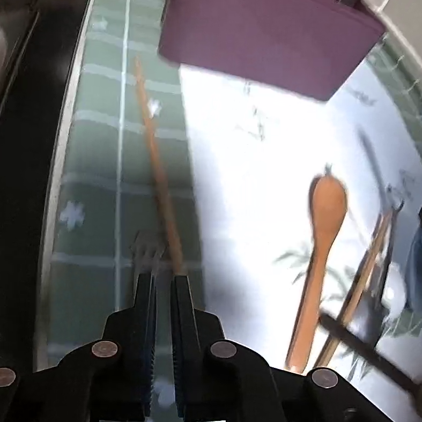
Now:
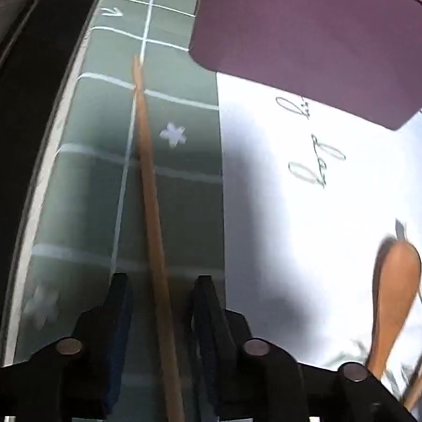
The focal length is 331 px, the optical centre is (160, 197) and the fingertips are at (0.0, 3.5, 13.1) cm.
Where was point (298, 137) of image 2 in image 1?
[244, 110]
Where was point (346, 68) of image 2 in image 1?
[277, 57]
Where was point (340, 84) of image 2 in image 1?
[276, 71]
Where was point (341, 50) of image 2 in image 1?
[272, 44]
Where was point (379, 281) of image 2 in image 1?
[313, 204]
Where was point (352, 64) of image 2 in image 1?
[281, 54]
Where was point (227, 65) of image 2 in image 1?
[188, 59]
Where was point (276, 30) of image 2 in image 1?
[222, 33]
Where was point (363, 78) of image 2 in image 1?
[291, 64]
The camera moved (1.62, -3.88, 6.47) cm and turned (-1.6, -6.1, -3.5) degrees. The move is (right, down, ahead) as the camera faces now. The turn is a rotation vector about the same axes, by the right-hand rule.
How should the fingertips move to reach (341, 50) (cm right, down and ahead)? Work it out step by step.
In image 1: (272, 44)
Lens distortion: too large to triangulate
Depth ≈ 16.1 cm
Right of the camera ≈ 10.7 cm
Down from the camera ≈ -8.7 cm
From the fingertips = (right, down, depth) - fingertips = (10.7, -8.7, 16.1) - (0.0, 3.5, 13.1) = (10.7, -12.2, 3.0) cm
If I closed now, would that point be between the fingertips? no
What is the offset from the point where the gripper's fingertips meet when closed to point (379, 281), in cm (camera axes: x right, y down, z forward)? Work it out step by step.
In image 1: (313, 204)
Lens distortion: too large to triangulate
Depth ≈ 14.3 cm
Right of the camera ≈ 11.6 cm
Down from the camera ≈ 4.5 cm
From the fingertips = (right, down, depth) - fingertips = (11.6, 4.5, 14.3) - (0.0, 3.5, 13.1) = (11.6, 1.0, 1.2) cm
If I closed now, would that point be between the fingertips? no
